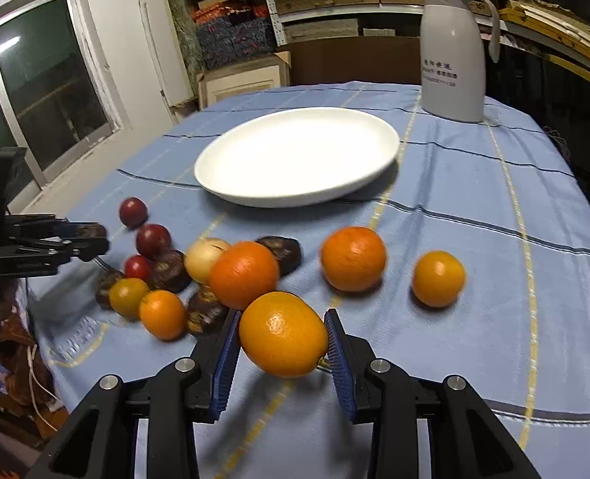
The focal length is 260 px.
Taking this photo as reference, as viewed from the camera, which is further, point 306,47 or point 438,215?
point 306,47

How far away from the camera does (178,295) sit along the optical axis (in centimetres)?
20.4

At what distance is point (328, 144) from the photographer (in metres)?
0.35

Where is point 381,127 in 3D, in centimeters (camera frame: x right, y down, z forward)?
(11.6, -14.9, 31.4)

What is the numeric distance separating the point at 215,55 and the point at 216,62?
0.05 m

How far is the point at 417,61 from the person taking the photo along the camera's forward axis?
0.91 meters

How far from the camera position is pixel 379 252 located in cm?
16.1

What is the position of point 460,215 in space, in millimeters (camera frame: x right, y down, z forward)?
(160, -24, 216)

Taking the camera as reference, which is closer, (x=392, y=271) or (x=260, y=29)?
(x=392, y=271)

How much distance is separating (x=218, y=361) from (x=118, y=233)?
0.32 meters

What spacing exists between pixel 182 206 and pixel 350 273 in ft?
0.80

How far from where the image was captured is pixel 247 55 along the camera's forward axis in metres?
1.29

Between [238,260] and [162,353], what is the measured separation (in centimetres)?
9.7

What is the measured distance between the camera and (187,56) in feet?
4.23

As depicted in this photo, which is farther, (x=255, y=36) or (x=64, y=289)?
(x=255, y=36)

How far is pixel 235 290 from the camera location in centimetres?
14.4

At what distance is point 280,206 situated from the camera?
0.24m

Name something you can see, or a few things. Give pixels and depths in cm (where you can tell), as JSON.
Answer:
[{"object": "smooth oval orange", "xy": [283, 335], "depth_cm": 9.7}, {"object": "white jug", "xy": [453, 52]}]
